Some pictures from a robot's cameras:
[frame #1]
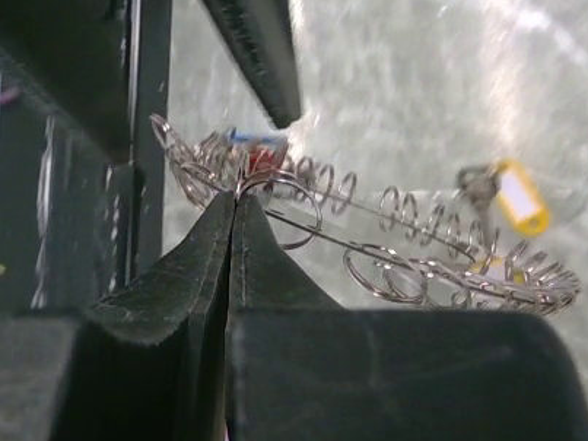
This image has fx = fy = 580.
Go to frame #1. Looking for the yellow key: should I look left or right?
right
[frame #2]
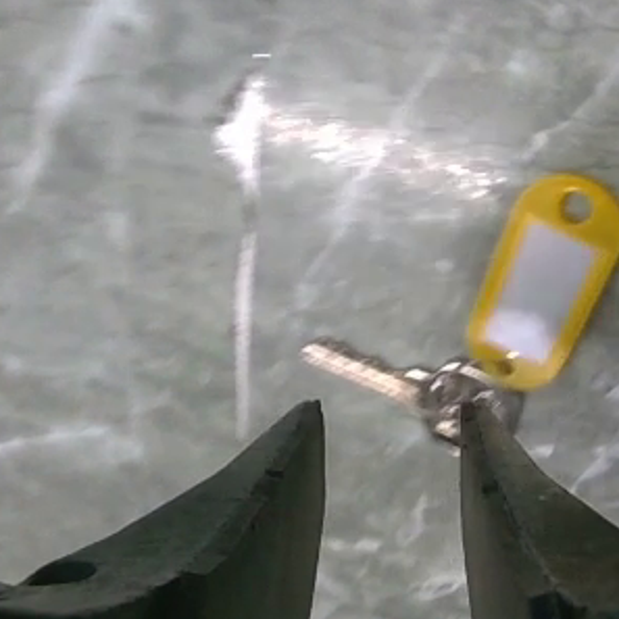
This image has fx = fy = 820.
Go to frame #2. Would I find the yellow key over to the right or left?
right
